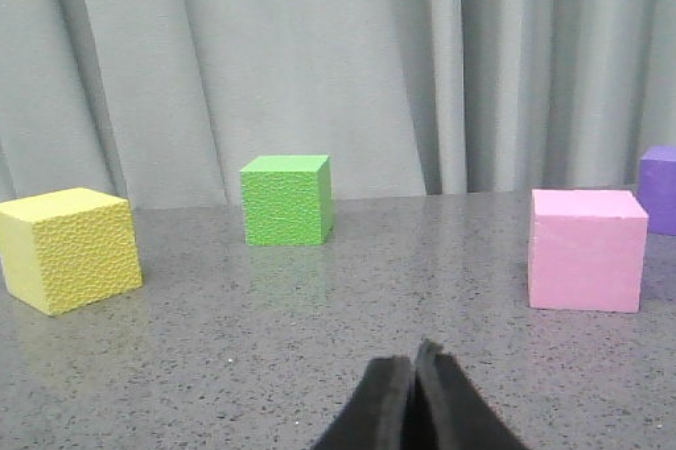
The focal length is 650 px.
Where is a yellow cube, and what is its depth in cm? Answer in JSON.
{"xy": [65, 243], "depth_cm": 39.1}
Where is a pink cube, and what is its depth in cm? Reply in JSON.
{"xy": [588, 231], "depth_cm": 37.1}
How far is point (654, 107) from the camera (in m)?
0.697
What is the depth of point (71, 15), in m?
0.576
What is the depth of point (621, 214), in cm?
36.9
